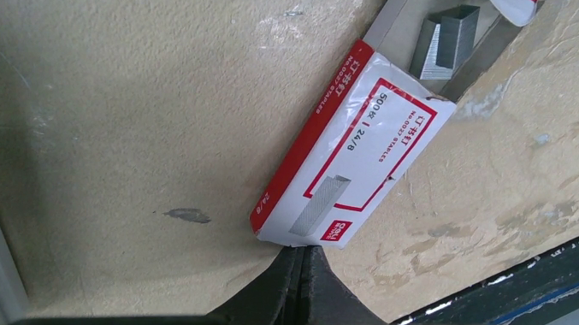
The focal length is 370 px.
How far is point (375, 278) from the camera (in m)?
0.188
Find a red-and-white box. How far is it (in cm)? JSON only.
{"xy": [375, 121], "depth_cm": 10.8}
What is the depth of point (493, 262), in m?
0.224
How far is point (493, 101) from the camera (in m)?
0.137
